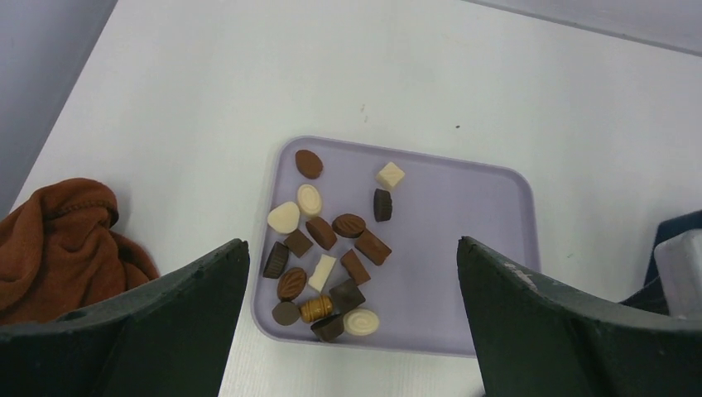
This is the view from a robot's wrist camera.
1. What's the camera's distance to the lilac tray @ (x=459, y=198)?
About 42.5 centimeters from the camera.
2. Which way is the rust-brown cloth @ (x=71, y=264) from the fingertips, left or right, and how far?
Approximately 22.7 centimeters left.
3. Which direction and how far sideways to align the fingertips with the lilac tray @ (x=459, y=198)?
From here, 12.6 centimeters right.
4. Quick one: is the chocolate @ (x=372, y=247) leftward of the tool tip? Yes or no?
No.
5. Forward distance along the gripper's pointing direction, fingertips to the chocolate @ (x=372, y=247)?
Approx. 11.5 centimeters.
